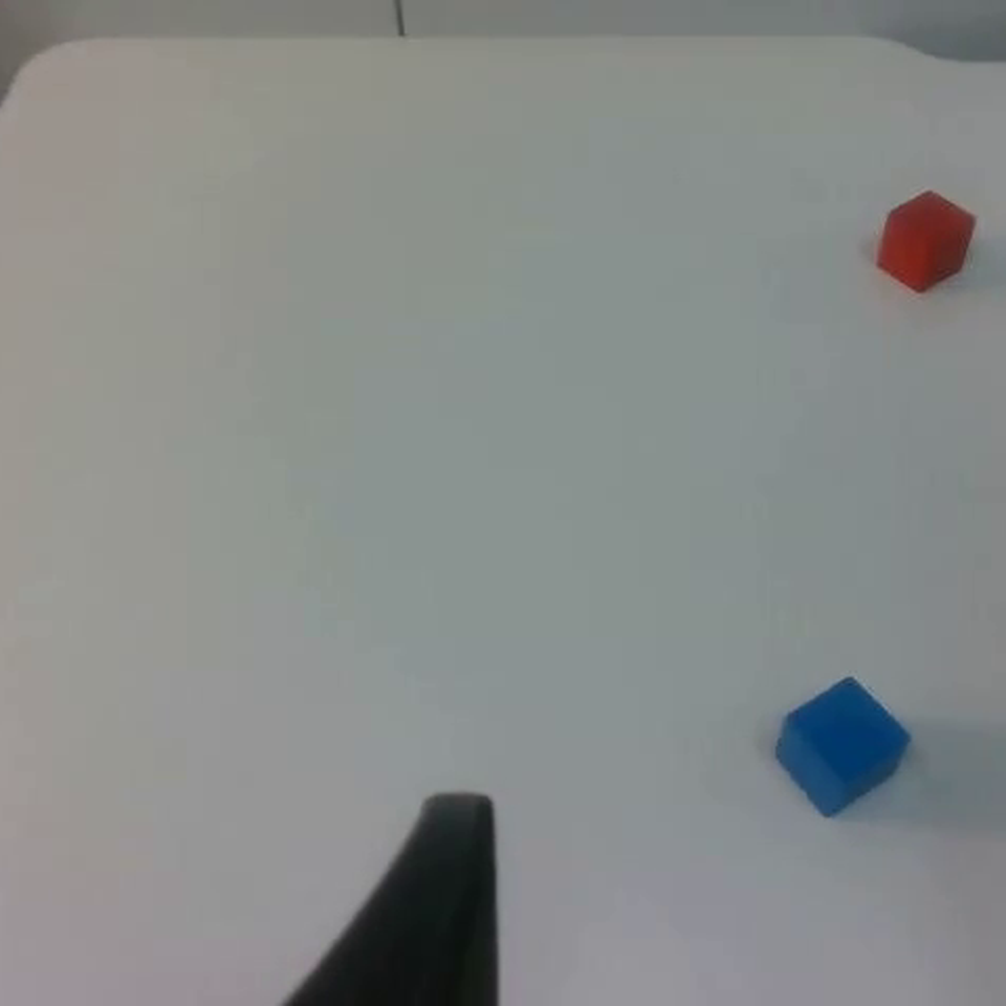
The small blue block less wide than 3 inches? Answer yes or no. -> Yes.
